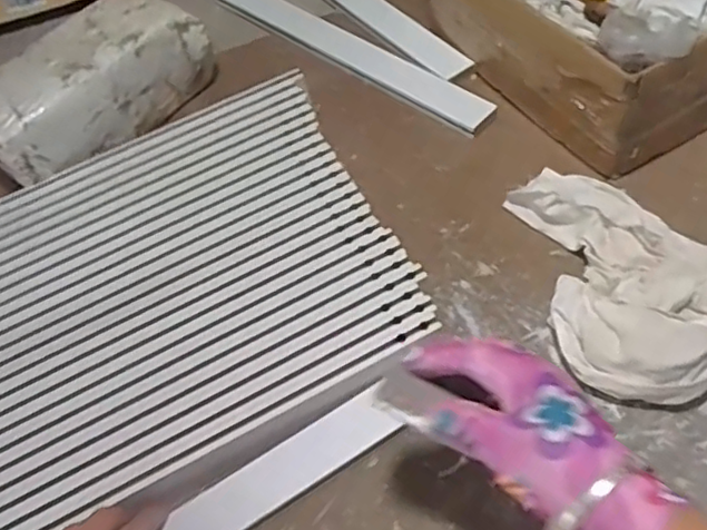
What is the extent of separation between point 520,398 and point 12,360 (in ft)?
1.50

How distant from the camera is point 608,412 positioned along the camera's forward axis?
52.4cm

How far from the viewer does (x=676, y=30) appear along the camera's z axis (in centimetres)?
54.7

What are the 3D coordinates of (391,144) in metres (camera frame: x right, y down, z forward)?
(0.043, -0.130, 0.759)

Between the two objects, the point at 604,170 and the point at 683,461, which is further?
the point at 604,170

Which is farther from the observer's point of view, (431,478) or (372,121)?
(372,121)

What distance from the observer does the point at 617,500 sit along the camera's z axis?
12.46 inches

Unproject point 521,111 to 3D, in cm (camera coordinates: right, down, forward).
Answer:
(17.5, -15.9, 72.0)

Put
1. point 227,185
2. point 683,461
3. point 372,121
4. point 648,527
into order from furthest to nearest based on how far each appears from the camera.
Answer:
point 372,121
point 227,185
point 683,461
point 648,527

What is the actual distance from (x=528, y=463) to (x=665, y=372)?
211 mm

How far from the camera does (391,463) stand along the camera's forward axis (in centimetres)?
53.7

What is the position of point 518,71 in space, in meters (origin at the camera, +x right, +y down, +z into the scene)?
(0.165, -0.192, 0.688)

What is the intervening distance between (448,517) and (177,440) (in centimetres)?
20.7

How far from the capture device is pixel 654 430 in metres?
0.51

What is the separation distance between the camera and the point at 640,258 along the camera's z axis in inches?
22.56

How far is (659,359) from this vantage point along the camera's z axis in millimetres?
497

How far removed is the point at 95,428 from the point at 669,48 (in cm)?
53.9

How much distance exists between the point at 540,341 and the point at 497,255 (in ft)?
0.32

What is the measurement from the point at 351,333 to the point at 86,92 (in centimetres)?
39.5

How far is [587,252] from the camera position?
590 mm

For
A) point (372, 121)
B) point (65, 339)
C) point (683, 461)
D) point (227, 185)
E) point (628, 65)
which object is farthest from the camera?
point (372, 121)

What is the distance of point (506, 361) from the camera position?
0.37 m

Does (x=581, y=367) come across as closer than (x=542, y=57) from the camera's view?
Yes
